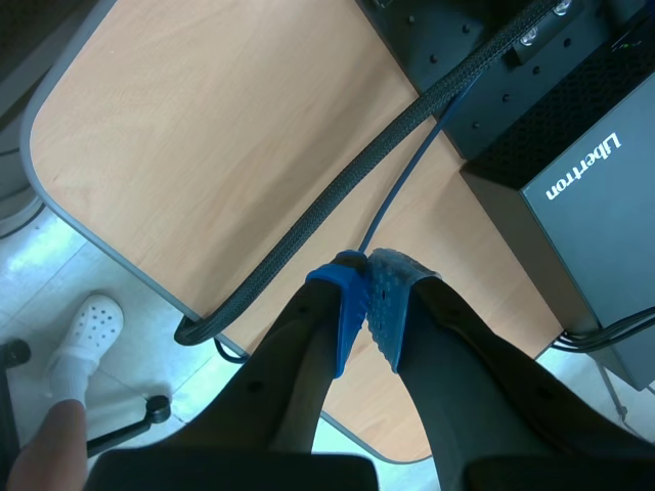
Is the wooden desk at [206, 123] less than 140 mm away from where the picture was taken? (Y/N) Answer: N.
Give me the direct distance from the surface at [561, 187] to the wooden desk at [206, 123]. Answer: 239 mm.
What depth does the camera see the surface at [398, 175] at? Answer: 313 mm.
Tell me how far into the scene the surface at [51, 80] sits, measured from the camera. Answer: 240 mm.
Report the depth value at the surface at [296, 55]. Answer: 268 mm.
Depth of the surface at [561, 187] from the viewer? Answer: 261 mm.
